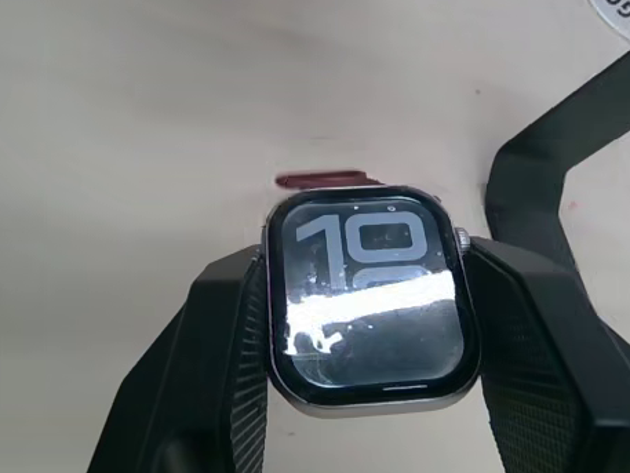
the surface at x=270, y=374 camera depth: 87 millimetres
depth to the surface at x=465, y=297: 91 millimetres
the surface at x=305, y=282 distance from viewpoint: 93 millimetres
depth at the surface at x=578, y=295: 73 millimetres
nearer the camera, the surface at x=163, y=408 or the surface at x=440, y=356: The surface at x=163, y=408
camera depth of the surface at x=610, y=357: 63 millimetres
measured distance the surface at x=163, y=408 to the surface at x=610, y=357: 51 millimetres
